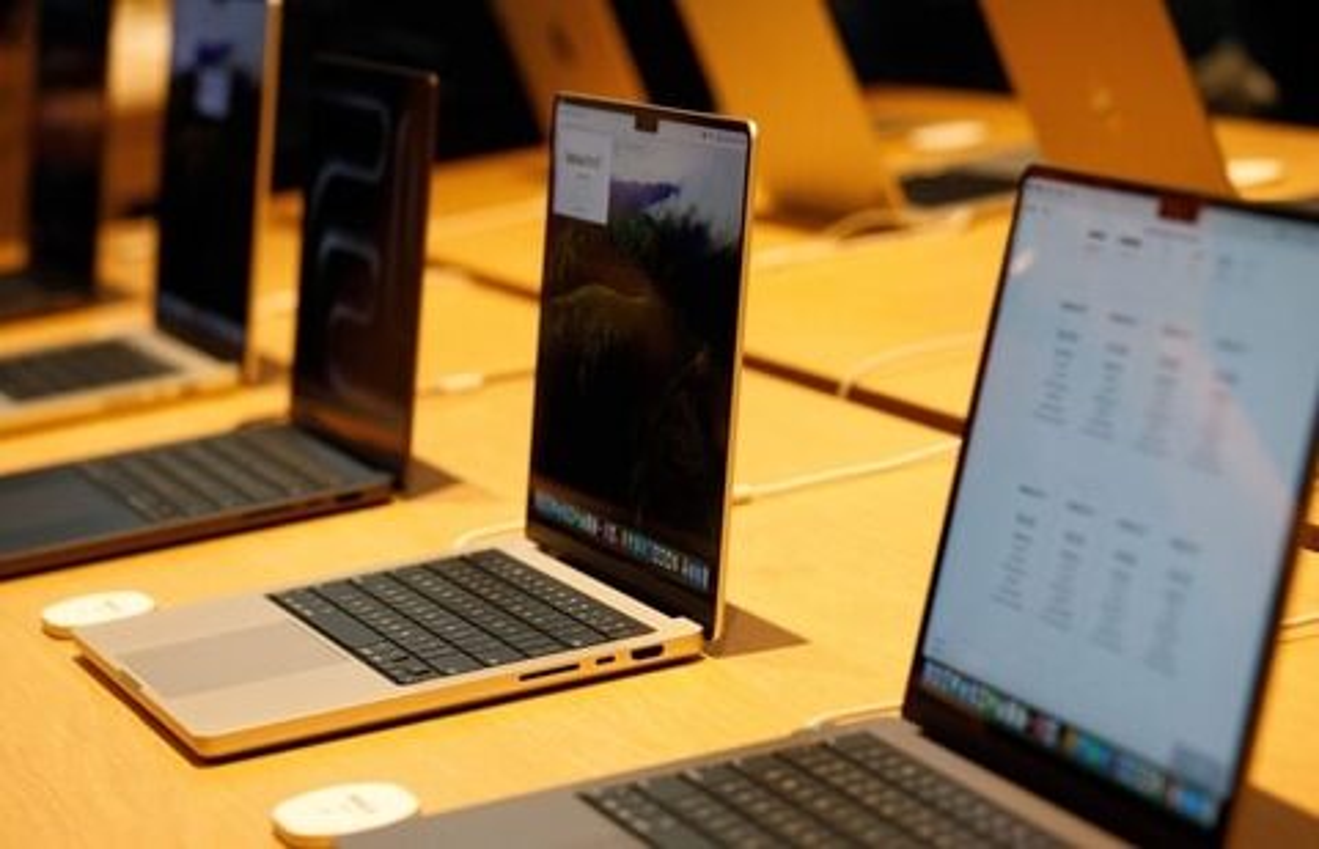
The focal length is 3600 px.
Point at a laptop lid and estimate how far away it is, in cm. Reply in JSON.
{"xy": [638, 350], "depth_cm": 150.8}
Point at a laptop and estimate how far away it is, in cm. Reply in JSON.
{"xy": [583, 482], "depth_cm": 155.2}
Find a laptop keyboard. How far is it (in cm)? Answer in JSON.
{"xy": [454, 616], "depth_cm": 150.7}
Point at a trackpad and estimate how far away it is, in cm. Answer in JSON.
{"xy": [232, 660], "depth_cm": 147.7}
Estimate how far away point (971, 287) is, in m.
2.074
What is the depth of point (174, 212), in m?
2.059
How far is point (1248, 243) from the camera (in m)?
1.244
